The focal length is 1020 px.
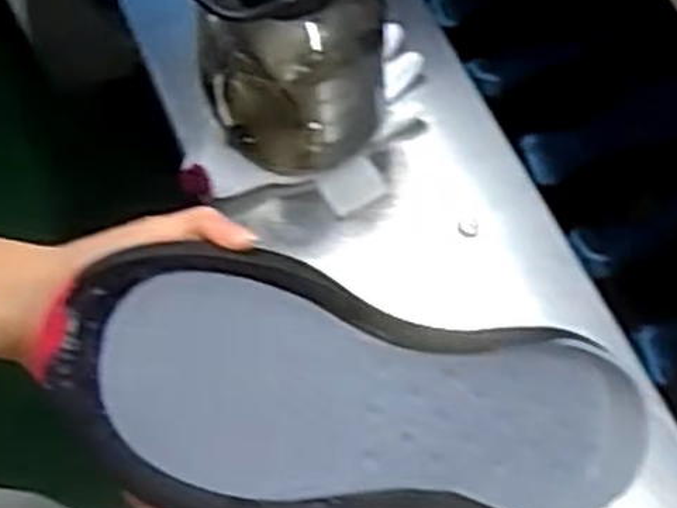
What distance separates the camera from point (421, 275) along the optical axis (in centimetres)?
75.5

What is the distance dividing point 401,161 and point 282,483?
13.60 inches

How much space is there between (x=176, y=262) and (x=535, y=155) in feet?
1.458

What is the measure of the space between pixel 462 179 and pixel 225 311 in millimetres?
343

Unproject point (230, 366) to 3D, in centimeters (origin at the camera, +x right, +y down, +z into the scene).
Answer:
(-5.1, 5.3, 49.4)

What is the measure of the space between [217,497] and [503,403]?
166mm

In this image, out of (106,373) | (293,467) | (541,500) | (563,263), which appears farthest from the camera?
(563,263)

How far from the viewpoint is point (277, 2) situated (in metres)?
0.621

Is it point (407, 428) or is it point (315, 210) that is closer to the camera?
point (407, 428)

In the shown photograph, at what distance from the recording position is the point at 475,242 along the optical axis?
761mm

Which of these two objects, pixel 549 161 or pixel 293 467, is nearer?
pixel 293 467

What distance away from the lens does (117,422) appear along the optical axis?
18.23 inches

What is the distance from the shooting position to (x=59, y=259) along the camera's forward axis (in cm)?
47.8

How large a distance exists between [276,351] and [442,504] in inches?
4.79

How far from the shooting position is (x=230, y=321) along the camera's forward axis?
49.0cm

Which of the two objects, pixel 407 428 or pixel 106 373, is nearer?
pixel 106 373

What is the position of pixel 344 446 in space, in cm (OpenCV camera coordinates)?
(0.3, 9.7, 52.3)

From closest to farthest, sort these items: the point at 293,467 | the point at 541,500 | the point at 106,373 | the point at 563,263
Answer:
1. the point at 106,373
2. the point at 293,467
3. the point at 541,500
4. the point at 563,263

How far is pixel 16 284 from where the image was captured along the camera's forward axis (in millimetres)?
468

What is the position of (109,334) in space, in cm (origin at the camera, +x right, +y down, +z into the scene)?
(-9.9, 3.4, 45.6)

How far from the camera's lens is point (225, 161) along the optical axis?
0.777m

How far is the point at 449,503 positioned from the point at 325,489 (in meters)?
0.069

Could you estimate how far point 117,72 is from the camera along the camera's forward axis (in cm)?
140.8
